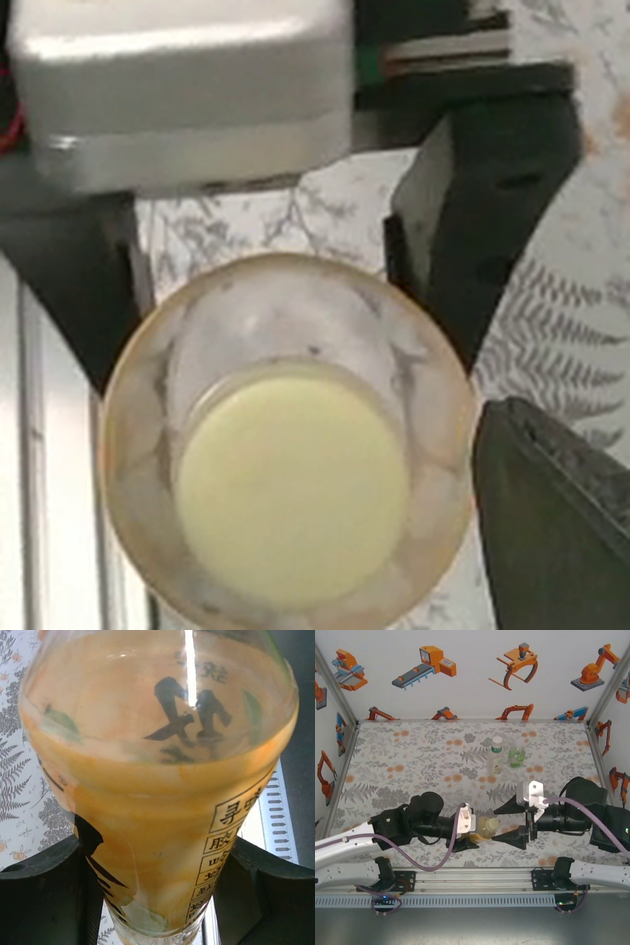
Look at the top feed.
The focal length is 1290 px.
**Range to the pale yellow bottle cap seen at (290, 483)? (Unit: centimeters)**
approximately 16.2 cm

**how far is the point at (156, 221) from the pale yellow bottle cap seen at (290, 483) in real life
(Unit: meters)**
approximately 0.433 m

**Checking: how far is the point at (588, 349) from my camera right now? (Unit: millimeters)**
approximately 574 mm

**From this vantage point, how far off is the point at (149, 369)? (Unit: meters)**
approximately 0.190 m

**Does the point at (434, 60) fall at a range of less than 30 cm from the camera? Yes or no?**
yes

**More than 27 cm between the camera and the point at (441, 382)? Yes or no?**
no

